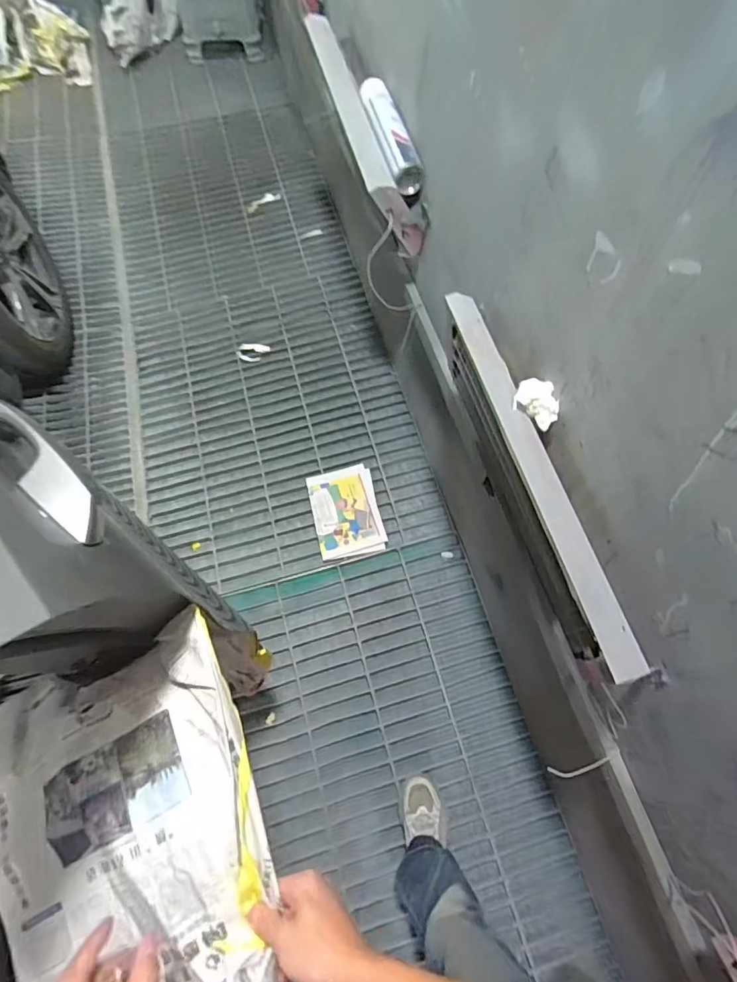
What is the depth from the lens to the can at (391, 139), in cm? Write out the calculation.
Edge pixels: (369, 77), (418, 198)
True size across the line of sight ≈ 28.0 cm
Size in pixels = sqrt((418 - 369)^2 + (198 - 77)^2) = 131 px
Focal length ≈ 480 px
Depth = focal length * true size / size in pixels = 480 * 28.0 / 131 = 102.6 cm
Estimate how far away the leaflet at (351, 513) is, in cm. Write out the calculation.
Edge pixels: (333, 471), (356, 556)
True size across the line of sight ≈ 27.0 cm
Size in pixels = sqrt((356 - 333)^2 + (556 - 471)^2) = 88 px
Depth = focal length * true size / size in pixels = 480 * 27.0 / 88 = 147.3 cm
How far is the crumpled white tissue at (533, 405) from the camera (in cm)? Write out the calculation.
Edge pixels: (541, 380), (541, 432)
True size across the line of sight ≈ 7.8 cm
Size in pixels = 432 - 380 = 52 px
Depth = focal length * true size / size in pixels = 480 * 7.8 / 52 = 72.0 cm
